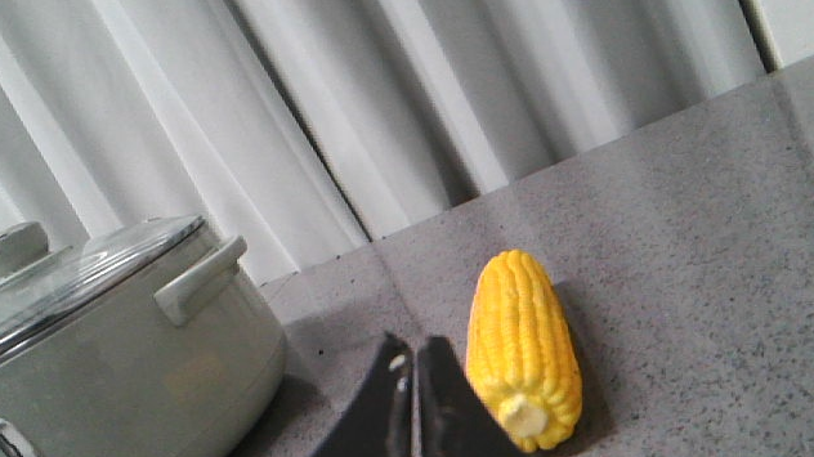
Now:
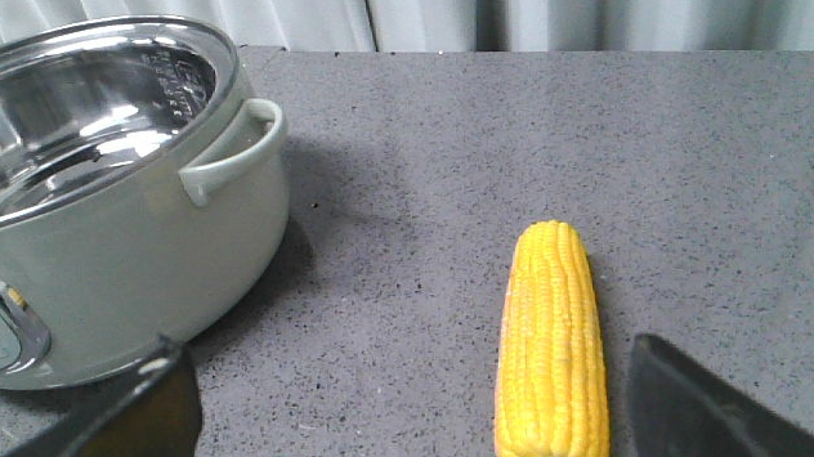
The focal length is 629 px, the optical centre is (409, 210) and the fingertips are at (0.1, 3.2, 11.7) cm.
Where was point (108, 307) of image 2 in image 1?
[107, 439]
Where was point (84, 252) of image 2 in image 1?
[75, 382]
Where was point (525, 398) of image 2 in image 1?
[478, 355]
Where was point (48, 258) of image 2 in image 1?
[43, 391]
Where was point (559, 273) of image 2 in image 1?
[506, 273]
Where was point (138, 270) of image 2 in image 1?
[129, 396]
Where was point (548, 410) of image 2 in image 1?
[497, 352]
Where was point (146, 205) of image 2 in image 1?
[125, 327]
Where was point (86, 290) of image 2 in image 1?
[83, 423]
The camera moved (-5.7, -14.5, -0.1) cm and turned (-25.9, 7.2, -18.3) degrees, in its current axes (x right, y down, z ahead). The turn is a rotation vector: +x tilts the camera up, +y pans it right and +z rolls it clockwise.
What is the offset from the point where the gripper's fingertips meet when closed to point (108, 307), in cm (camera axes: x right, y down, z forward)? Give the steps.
Match in image 1: (107, 439)
Lens distortion: small
Corrected for the turn = (107, 439) rotated by (25.9, -7.2, 18.3) degrees = (-2, 31)
Parallax in y = 31 - 307 = -276 px
Pixels from centre = 31 - 210 = -179 px
Depth = (focal length × move down - pixels from centre × move ahead) / parallax = (629 × (-14.5) - (-179) × (-0.1)) / (-276) = (-9120.5 - 17.9) / (-276) = -9138.4 / (-276) = 33.1 cm
Right of the camera ≈ -15.7 cm
Down from the camera ≈ 5.0 cm
From the fingertips = (right, down, depth) - fingertips = (-15.7, 5.0, 33.1) - (0.1, 3.2, 11.7) = (-15.8, 1.8, 21.4) cm
Between the fingers? no
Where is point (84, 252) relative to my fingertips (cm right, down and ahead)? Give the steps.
Match in image 1: (75, 382)
Lens distortion: small
Corrected for the turn = (75, 382) rotated by (25.9, -7.2, 18.3) degrees = (-36, -41)
Parallax in y = -41 - 252 = -293 px
Pixels from centre = -41 - 210 = -251 px
Depth = (focal length × move down - pixels from centre × move ahead) / parallax = (629 × (-14.5) - (-251) × (-0.1)) / (-293) = (-9120.5 - 25.1) / (-293) = -9145.6 / (-293) = 31.2 cm
Right of the camera = (x - centre x) × depth / focal length = (84 - 409) × 31.2 / 629 = -16.1 cm
Down from the camera = (y - centre y) × depth / focal length = (252 - 210) × 31.2 / 629 = 2.1 cm
From the fingertips = (right, down, depth) - fingertips = (-16.1, 2.1, 31.2) - (0.1, 3.2, 11.7) = (-16.2, -1.1, 19.5) cm
Between the fingers? no
